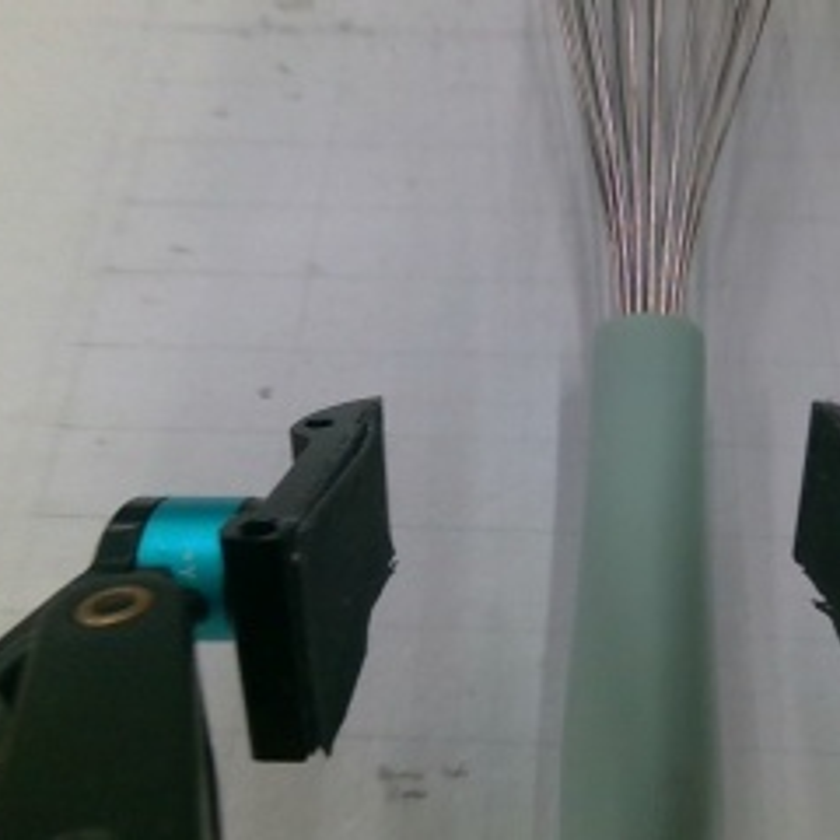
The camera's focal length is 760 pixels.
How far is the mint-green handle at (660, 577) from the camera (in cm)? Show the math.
True size ≈ 2.1 cm
Edge pixels: (579, 577), (705, 577)
Apparent size = 705 - 579 = 126 px
Distance = focal length · true size / apparent size = 760 · 2.1 / 126 = 12.7 cm
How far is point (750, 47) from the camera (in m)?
0.209
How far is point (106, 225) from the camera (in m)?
0.182
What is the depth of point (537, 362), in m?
0.168
